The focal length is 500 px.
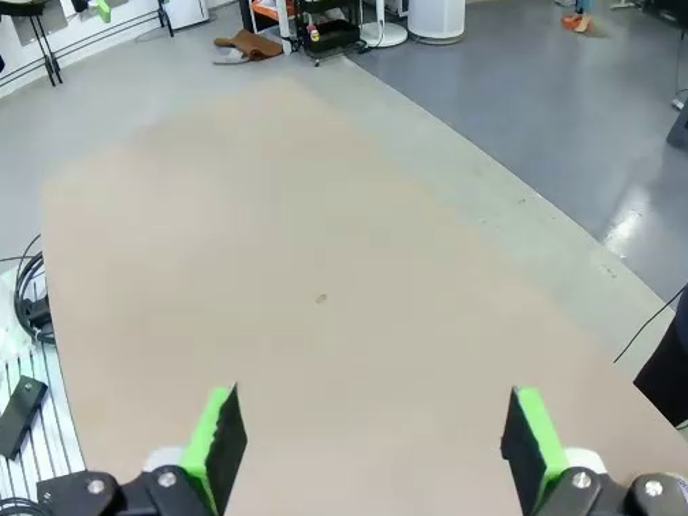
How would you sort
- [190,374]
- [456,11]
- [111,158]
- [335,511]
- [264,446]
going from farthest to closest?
[456,11] → [111,158] → [190,374] → [264,446] → [335,511]

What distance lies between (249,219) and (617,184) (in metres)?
1.963

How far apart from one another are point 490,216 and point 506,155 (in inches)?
17.81

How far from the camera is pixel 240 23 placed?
3.480 m

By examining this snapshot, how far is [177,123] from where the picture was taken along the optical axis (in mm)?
943

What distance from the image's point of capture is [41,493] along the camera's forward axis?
22.57 inches

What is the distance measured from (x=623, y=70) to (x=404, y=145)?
1857 mm

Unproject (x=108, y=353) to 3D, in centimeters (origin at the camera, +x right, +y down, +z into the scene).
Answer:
(-31.0, 12.6, 58.5)

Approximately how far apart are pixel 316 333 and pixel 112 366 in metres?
0.270

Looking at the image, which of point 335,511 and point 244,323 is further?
point 244,323

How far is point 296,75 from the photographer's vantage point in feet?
9.223

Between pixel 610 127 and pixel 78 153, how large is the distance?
2.972m

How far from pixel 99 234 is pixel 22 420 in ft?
1.125

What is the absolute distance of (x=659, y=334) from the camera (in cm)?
150.3

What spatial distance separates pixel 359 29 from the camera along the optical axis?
292.7 cm

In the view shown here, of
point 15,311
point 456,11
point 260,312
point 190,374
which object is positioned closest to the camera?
point 190,374

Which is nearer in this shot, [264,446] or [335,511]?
[335,511]

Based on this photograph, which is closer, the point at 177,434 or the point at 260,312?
the point at 177,434

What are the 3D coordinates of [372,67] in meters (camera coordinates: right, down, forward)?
(0.173, -1.156, 2.820)

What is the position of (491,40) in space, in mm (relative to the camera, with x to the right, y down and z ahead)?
(1023, -1511, 3061)

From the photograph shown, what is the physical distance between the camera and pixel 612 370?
0.519 m

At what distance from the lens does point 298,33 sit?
9.553 feet

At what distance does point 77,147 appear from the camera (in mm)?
2514
